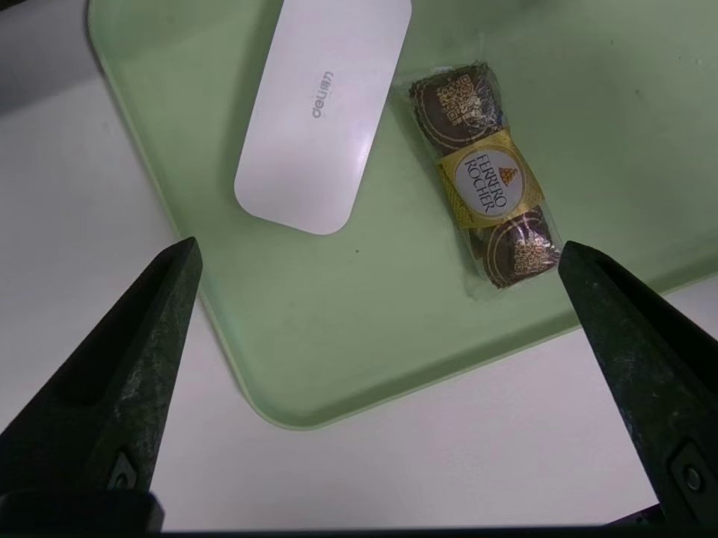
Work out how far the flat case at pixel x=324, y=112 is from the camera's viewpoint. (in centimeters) Approximately 23.4 centimeters.
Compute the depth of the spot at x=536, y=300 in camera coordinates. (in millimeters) About 290 millimeters.
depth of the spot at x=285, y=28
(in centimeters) About 22.9 centimeters.
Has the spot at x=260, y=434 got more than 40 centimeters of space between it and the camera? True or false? False
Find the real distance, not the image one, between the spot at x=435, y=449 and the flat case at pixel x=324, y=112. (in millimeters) Estimated: 210 millimeters.
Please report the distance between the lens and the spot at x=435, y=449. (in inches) Roughly 11.8 inches.
